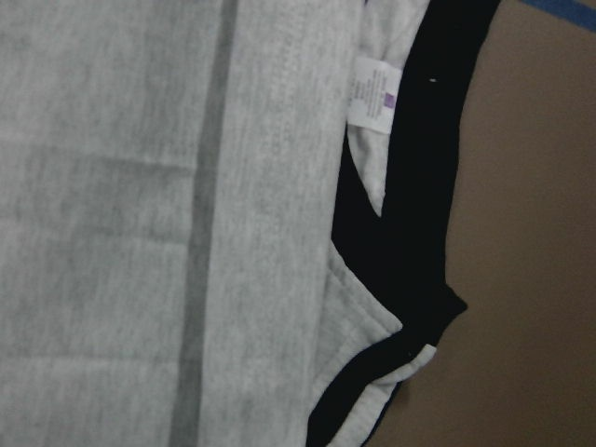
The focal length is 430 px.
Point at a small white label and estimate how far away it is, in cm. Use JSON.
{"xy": [372, 93], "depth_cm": 15.7}
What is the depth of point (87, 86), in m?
0.128
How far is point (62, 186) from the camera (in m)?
0.127
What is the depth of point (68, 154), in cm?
12.7
